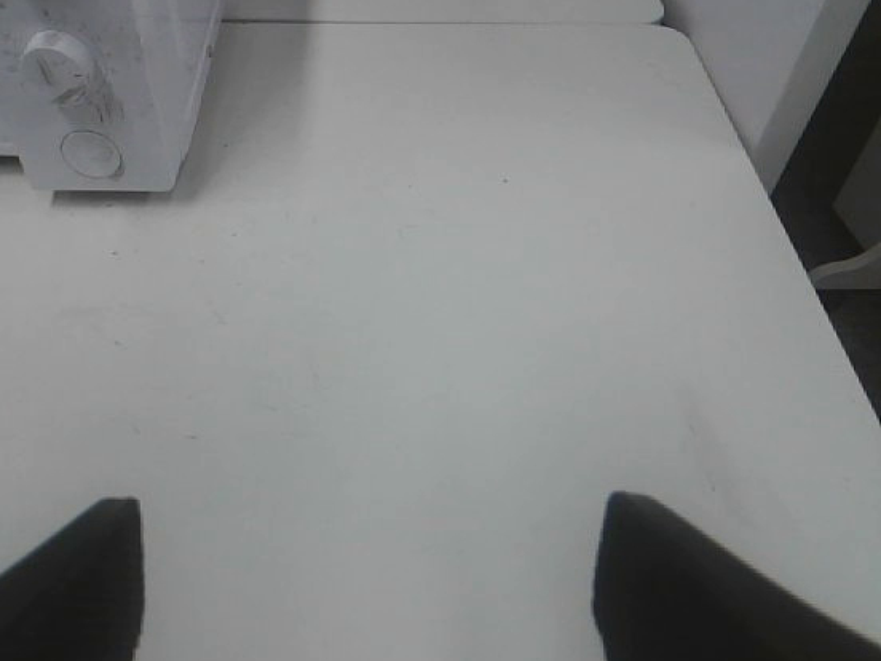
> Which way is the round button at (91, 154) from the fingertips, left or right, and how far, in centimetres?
Left 16.3 cm.
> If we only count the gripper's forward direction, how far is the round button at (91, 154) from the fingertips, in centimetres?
40.7 cm.
